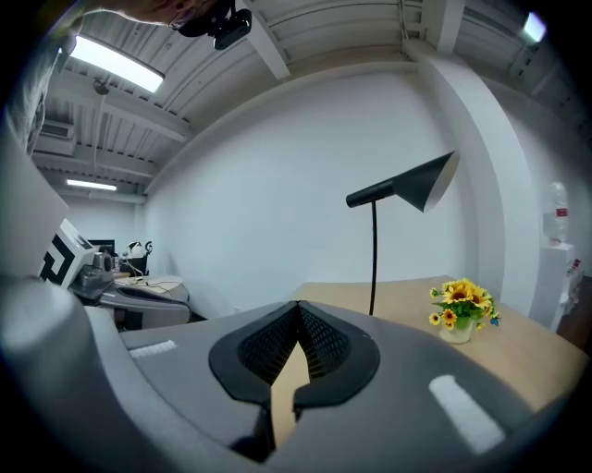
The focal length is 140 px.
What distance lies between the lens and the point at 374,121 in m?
0.776

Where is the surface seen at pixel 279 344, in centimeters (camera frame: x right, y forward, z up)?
(-1.1, 7.3, -6.9)

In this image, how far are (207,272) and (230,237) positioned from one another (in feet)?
1.970

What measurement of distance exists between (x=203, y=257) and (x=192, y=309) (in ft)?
3.149

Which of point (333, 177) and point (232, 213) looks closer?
point (333, 177)

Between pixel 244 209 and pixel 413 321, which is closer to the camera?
pixel 413 321

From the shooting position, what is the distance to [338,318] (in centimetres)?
7.5

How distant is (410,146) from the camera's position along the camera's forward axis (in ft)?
2.278

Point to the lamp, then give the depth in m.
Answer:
(374, 262), 0.355 m

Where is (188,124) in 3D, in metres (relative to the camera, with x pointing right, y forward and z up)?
(-1.677, 1.483, 1.688)

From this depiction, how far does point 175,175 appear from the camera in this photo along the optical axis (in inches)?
71.37

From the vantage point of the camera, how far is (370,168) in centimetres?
80.9

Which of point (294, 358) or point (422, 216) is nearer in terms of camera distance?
point (294, 358)

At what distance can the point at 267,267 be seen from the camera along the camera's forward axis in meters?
1.100

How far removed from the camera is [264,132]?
1.122 m

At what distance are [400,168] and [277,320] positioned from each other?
41.59 inches

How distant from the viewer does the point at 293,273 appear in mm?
1013

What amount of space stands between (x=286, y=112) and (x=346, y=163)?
0.782 m
